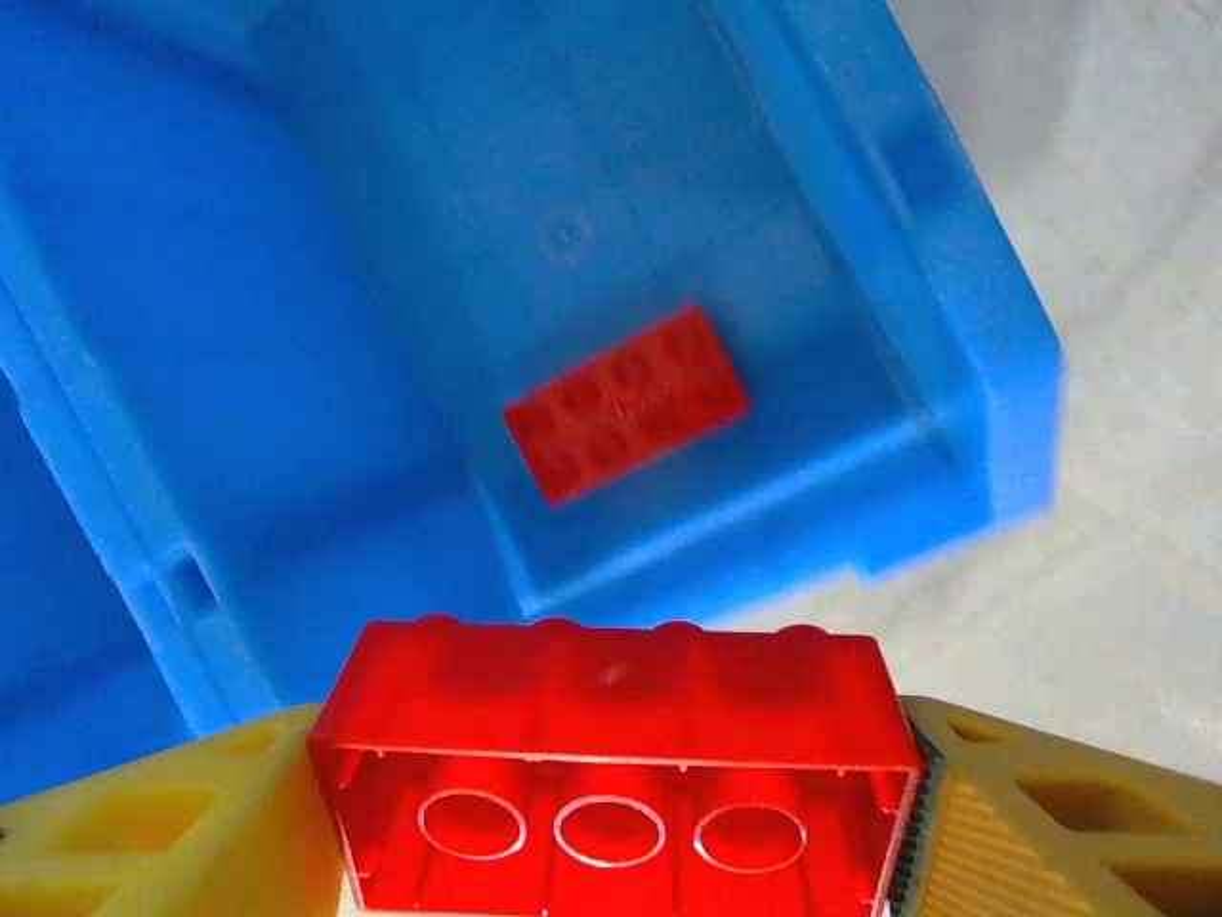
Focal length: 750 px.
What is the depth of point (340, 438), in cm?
19.5
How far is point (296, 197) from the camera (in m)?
0.23
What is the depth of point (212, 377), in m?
0.17
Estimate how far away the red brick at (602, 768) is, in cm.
7.7
